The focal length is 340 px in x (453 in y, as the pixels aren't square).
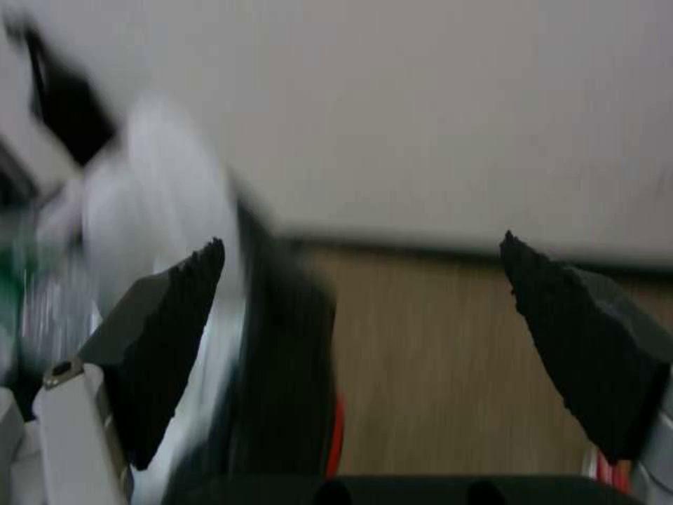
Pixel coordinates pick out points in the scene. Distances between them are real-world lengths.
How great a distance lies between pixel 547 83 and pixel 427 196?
257 mm

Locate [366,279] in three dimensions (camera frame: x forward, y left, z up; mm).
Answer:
(877, -81, -51)

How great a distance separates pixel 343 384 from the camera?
0.742 metres

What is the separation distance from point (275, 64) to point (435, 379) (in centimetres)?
56.9

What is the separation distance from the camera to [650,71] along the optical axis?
0.451 metres

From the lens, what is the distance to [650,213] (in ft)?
1.818

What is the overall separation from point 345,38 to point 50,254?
49.6cm

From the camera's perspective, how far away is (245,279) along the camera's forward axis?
24.1 centimetres

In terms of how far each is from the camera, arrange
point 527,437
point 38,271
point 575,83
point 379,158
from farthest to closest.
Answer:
point 379,158 → point 527,437 → point 575,83 → point 38,271

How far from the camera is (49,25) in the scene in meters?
0.874

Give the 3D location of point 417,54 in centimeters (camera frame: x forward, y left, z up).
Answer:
(55.4, -13.4, 24.3)

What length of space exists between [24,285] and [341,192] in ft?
2.036

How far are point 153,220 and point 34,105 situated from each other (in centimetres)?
105.1

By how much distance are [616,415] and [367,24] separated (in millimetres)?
573

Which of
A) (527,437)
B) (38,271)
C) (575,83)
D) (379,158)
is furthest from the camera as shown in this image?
(379,158)

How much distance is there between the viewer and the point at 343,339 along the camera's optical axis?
80.3cm

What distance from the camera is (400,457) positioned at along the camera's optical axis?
24.71 inches

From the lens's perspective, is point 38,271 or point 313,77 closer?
point 38,271

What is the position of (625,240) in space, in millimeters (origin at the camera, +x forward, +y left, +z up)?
(595, -512, 16)

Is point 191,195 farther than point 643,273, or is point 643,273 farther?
point 643,273

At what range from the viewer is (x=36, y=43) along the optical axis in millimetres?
935

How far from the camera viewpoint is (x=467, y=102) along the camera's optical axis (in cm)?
56.6

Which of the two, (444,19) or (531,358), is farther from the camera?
(531,358)
